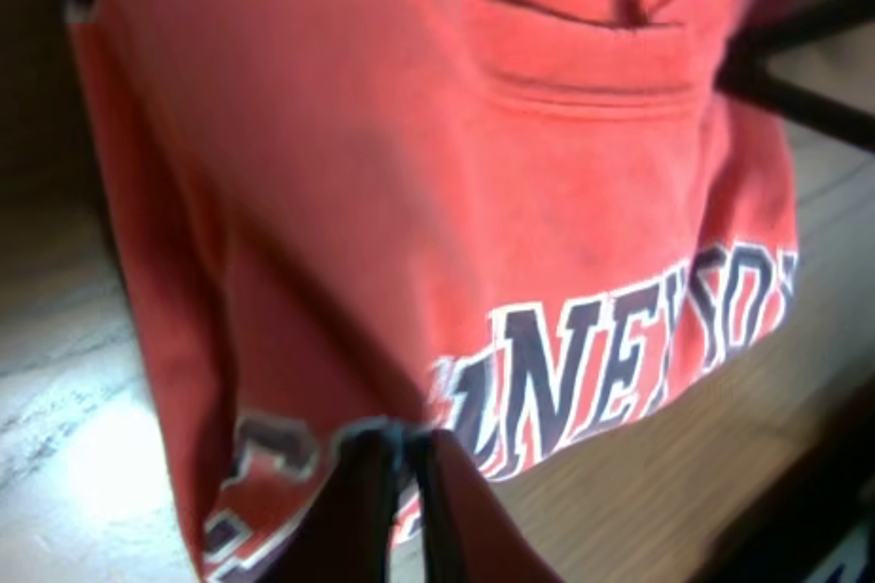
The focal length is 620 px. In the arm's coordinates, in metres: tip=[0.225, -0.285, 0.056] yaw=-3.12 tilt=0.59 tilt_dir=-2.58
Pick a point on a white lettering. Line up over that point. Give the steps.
White lettering: at (610, 356)
Going straight down, the gripper lands at: (315, 381)
Offset right in the image: about 0.092 m
Offset up in the image: about -0.012 m, ignoring height (the point only appears above the landing spot because of the viewpoint)
Image right, in the arm's axes = (cos(yaw), sin(yaw)) = (cos(-3.12), sin(-3.12)) = (-1.000, -0.022)
Image up, in the arm's axes = (-sin(yaw), cos(yaw)) = (0.022, -1.000)
Move = offset right * image right + offset up * image up = 0.092 * (-1.000, -0.022) + (-0.012) * (0.022, -1.000) = (-0.092, 0.010) m
Target = tip + move = (0.225, -0.285) + (-0.092, 0.010) = (0.133, -0.275) m
Distance to move = sqrt((-0.092)^2 + 0.010^2) = 0.093 m
Lined up already (within 0.02 m)? 0.093 >= 0.02, so no
